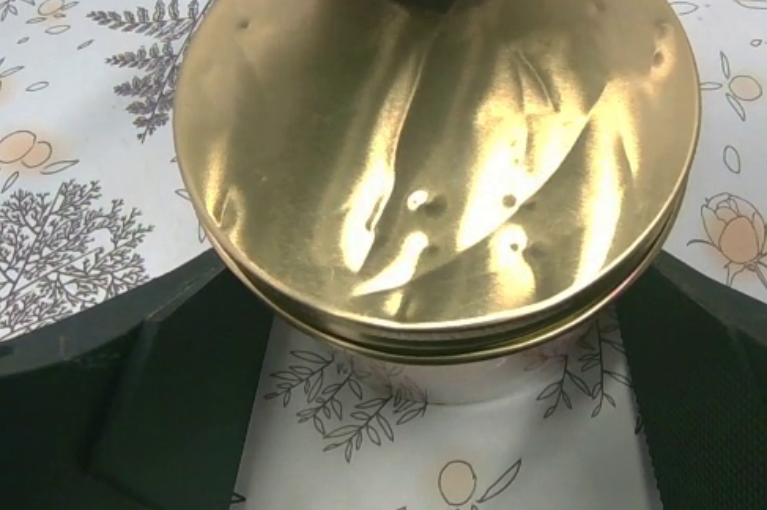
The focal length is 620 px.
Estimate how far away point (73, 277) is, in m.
0.15
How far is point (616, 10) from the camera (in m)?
0.10
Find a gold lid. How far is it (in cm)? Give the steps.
Location: (426, 183)
Opposite edges: (176, 146), (698, 123)
Apparent span = sqrt((698 - 176)**2 + (146 - 123)**2) = 523 px
Physical span ~ 7.7 cm
Depth = focal length * physical span / apparent span = 620 * 7.7 / 523 = 9.1 cm
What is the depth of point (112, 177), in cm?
16.3
